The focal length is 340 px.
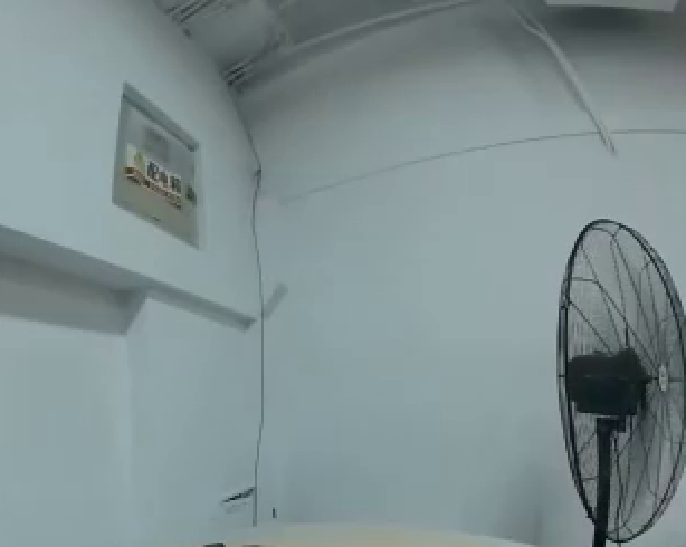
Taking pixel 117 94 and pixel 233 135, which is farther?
pixel 233 135

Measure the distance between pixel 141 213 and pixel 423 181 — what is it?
4.304ft

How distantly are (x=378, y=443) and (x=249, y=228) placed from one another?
126.2 cm

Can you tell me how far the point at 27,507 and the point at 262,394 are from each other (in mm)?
1216

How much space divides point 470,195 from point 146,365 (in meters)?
1.601

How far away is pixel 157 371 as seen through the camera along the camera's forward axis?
0.963 metres

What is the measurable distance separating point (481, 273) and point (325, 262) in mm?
731

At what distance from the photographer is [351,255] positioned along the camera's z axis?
174.1 centimetres

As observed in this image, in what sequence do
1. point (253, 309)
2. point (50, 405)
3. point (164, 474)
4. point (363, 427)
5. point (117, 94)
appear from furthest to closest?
point (253, 309), point (363, 427), point (117, 94), point (164, 474), point (50, 405)

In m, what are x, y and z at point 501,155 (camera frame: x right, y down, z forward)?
(0.790, -0.600, 1.743)

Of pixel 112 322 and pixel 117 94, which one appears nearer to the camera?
pixel 112 322

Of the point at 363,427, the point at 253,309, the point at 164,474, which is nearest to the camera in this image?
the point at 164,474

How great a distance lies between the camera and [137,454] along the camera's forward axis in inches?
32.53

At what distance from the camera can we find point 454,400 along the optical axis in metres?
1.421

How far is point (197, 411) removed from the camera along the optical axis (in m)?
1.104

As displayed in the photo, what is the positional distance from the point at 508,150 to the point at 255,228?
135.5 centimetres

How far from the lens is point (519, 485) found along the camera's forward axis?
1241 millimetres

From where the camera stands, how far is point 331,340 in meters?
1.623

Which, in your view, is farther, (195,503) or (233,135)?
(233,135)

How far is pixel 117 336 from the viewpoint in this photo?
3.076 ft

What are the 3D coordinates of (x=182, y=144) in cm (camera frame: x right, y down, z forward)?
(-68.8, -63.2, 145.5)

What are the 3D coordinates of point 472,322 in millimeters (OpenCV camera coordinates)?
(571, 193, 1517)

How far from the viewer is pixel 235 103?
2.132 meters
